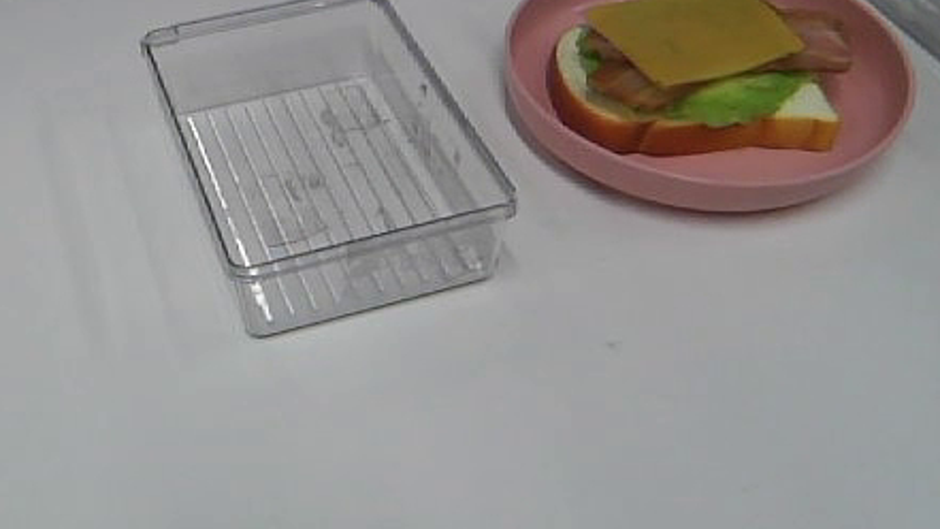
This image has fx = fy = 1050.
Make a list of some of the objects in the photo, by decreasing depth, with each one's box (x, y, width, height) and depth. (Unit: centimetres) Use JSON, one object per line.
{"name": "bacon strip", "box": [584, 9, 269, 102], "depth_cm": 56.7}
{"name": "green lettuce", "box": [663, 73, 149, 55], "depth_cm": 53.9}
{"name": "bread slice", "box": [550, 26, 290, 130], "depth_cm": 53.5}

